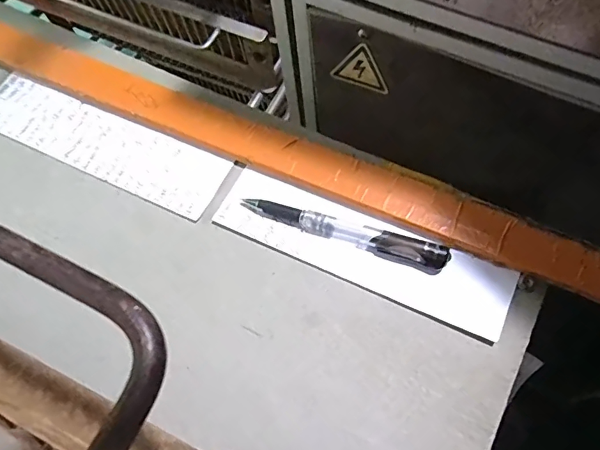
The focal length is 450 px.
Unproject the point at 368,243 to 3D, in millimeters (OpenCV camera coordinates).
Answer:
(47, 13, 300)

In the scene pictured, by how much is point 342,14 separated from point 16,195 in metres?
0.266

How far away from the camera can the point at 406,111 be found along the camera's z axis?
361mm

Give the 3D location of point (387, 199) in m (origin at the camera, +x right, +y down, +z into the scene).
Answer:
(0.062, -0.017, 0.308)

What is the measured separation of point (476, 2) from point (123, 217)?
0.883ft

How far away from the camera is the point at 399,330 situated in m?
0.280

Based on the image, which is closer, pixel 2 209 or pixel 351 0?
pixel 351 0

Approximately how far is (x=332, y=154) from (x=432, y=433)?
0.650 ft

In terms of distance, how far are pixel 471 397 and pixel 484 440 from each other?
0.081ft

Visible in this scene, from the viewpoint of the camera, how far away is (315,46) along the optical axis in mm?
351

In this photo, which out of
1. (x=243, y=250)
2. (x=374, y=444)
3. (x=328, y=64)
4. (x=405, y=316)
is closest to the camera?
(x=374, y=444)

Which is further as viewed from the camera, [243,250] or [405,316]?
[243,250]

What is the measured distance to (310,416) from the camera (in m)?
0.265

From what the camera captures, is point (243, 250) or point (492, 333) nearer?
point (492, 333)

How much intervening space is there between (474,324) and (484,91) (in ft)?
0.527

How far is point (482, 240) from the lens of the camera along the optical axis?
28.5 centimetres

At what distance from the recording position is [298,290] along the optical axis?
0.988 feet

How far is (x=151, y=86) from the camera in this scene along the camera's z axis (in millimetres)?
371

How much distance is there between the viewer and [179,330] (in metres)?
0.292

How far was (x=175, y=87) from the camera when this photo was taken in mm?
370

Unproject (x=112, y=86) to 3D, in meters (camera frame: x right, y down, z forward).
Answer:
(-0.146, -0.108, 0.374)

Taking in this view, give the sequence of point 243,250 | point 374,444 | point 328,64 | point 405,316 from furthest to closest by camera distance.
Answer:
point 328,64, point 243,250, point 405,316, point 374,444

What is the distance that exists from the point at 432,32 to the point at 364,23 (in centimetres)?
4.8
